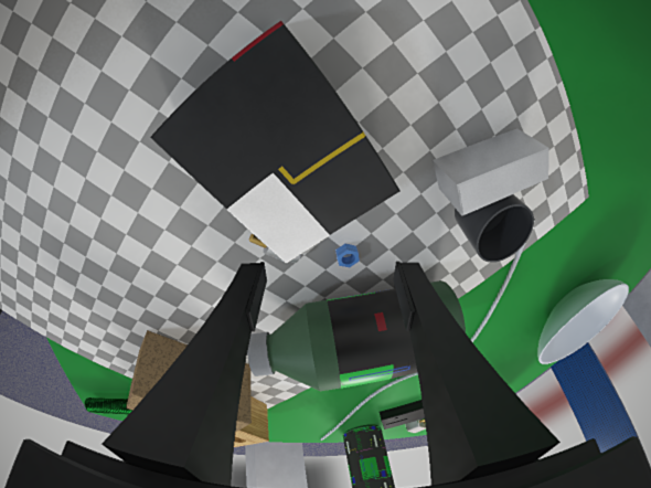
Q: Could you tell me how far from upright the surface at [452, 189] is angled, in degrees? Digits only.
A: 1
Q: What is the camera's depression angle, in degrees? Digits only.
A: 51
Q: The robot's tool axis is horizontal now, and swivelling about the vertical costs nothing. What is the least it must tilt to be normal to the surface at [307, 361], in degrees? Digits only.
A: 40
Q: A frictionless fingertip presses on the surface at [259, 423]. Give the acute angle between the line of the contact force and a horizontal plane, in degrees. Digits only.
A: 0
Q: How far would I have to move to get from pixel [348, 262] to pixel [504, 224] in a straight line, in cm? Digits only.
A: 10.9
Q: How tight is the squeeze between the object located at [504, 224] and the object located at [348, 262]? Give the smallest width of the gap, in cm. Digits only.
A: 6.6
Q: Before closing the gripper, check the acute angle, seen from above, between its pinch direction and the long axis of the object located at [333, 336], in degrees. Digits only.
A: 4
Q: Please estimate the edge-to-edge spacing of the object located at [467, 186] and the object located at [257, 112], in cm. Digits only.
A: 3.1
